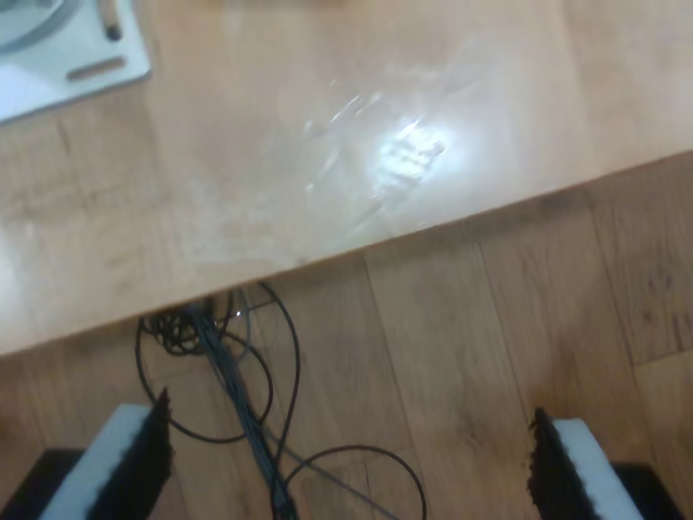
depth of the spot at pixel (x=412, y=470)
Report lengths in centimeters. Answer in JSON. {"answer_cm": 102.0}
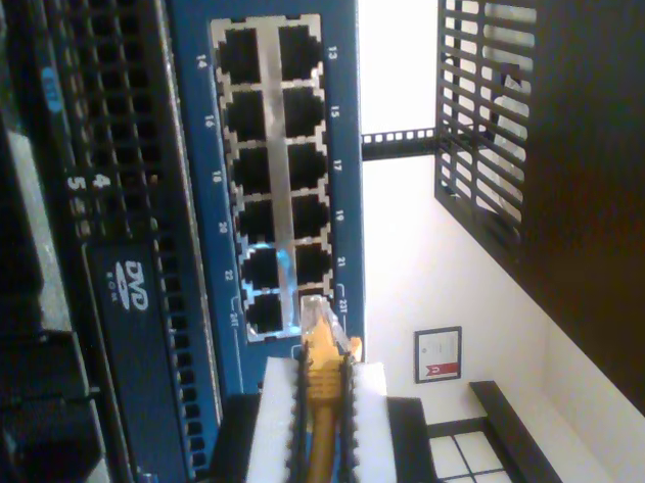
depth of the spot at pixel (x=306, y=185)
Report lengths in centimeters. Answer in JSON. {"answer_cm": 16.4}
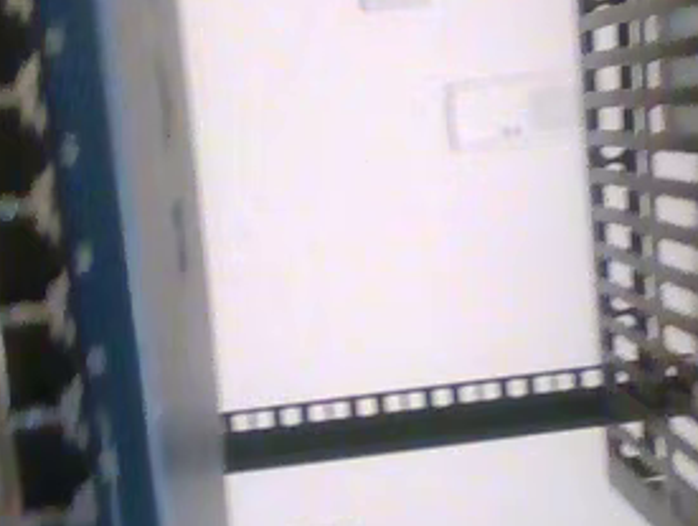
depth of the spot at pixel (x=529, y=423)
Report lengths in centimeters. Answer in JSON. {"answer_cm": 97.9}
